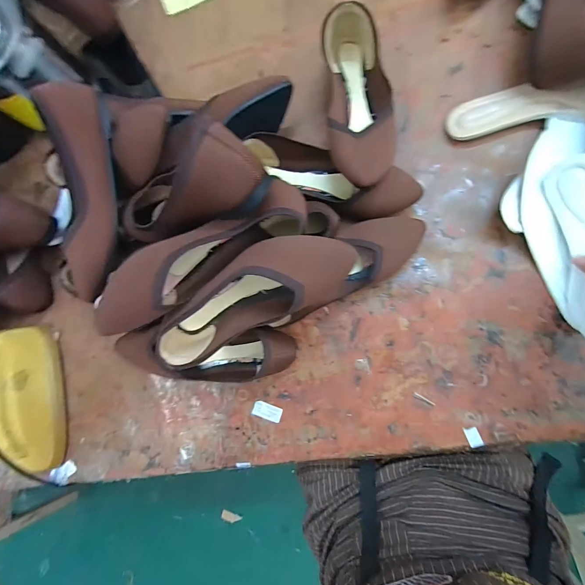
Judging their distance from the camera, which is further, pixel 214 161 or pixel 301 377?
pixel 301 377

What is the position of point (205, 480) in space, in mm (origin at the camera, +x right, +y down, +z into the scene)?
(-329, 735, 1166)

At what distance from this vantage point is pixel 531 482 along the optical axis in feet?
1.224

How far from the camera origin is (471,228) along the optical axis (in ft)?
1.254

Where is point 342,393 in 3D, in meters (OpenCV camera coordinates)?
(0.070, 0.136, 0.394)

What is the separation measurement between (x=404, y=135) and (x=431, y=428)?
0.392 metres

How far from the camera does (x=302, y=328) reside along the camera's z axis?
1.359 feet

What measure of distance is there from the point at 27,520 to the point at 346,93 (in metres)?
1.633

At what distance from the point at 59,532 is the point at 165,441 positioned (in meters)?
1.371

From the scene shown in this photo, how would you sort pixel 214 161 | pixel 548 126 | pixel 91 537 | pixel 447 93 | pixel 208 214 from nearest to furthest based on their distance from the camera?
pixel 214 161, pixel 208 214, pixel 548 126, pixel 447 93, pixel 91 537

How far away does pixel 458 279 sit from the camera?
0.378m

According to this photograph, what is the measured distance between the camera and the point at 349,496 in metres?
0.422

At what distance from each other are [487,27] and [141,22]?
1.652 ft

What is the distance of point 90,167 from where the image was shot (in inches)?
14.74

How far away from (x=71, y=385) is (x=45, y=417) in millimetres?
51

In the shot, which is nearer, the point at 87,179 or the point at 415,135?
the point at 87,179

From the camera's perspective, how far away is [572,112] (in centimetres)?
34.5

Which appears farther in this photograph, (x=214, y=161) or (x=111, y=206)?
(x=111, y=206)

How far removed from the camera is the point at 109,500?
1.255 m

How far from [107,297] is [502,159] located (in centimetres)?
48.9

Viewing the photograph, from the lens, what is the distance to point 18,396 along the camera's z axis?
0.446 m

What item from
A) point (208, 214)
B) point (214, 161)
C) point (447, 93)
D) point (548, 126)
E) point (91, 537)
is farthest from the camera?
point (91, 537)

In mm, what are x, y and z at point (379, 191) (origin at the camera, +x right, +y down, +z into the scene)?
(108, -122, 372)
